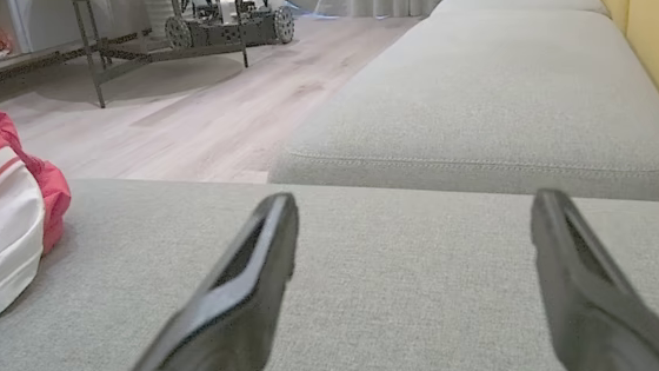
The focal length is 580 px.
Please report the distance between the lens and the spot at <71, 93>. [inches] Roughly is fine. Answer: 102
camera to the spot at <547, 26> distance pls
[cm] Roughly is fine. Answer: 124
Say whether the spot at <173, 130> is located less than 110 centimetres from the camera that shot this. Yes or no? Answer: no
